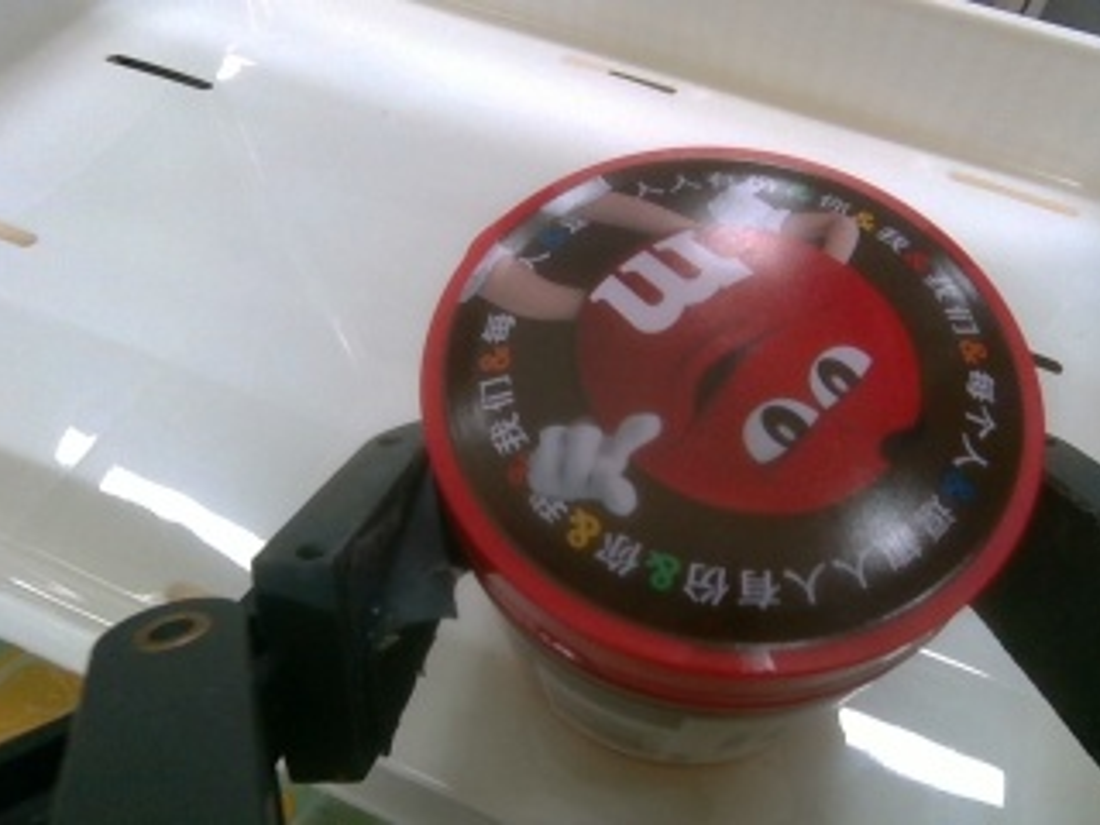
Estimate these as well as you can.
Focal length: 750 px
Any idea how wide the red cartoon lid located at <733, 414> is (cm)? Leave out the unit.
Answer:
5.9
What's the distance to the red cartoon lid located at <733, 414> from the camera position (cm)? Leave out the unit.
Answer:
7.2
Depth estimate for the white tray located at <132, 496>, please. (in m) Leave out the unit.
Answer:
0.175
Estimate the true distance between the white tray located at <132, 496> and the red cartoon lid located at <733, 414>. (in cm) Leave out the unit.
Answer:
16.6
